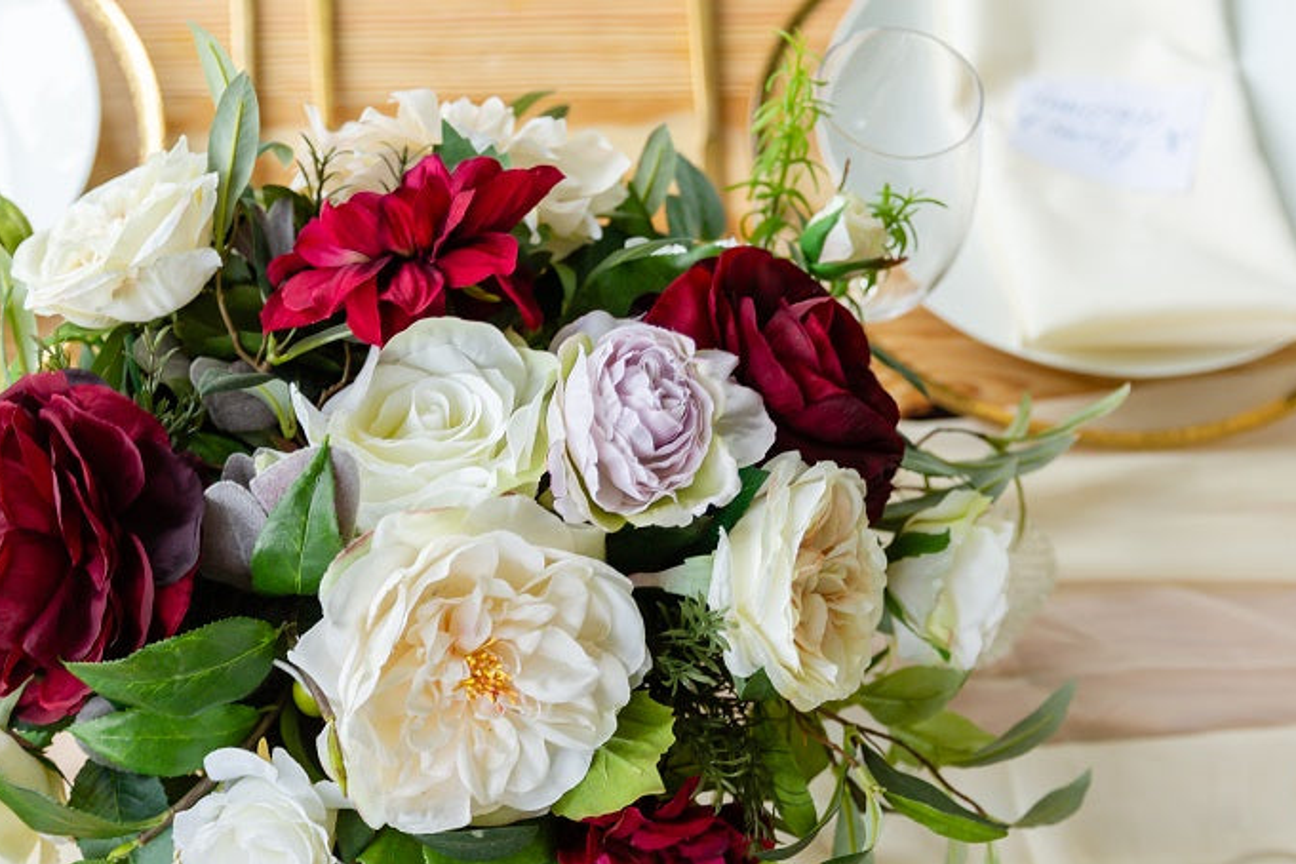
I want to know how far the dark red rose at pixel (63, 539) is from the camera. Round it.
65 centimetres
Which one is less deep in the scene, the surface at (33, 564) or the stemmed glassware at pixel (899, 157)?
the surface at (33, 564)
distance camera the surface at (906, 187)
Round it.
89 centimetres
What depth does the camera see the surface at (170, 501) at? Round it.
68 centimetres
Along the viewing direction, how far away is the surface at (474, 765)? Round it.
66 centimetres
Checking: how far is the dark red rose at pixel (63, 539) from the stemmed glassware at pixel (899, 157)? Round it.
43 centimetres
